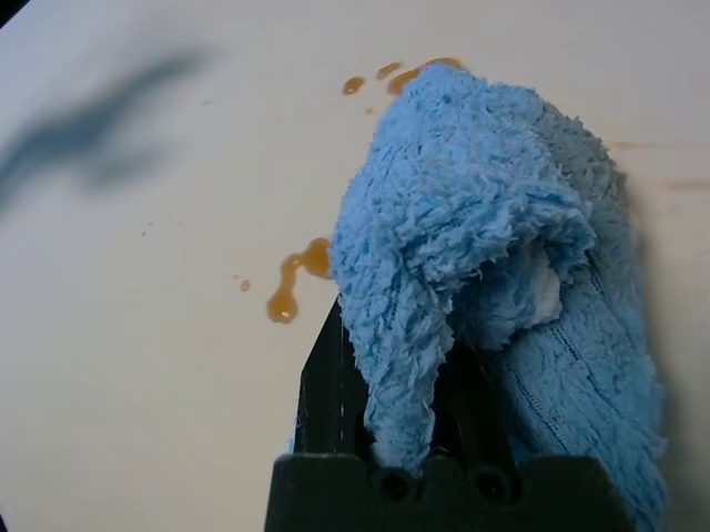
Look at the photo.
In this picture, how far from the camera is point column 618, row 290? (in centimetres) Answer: 9.9 cm
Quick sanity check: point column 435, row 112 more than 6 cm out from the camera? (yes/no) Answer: yes
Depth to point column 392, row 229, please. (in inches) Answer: 3.1 in
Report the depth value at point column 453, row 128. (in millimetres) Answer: 91 mm
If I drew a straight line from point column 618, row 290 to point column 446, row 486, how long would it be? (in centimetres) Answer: 6.6 cm
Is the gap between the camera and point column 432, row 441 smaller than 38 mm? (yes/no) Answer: no
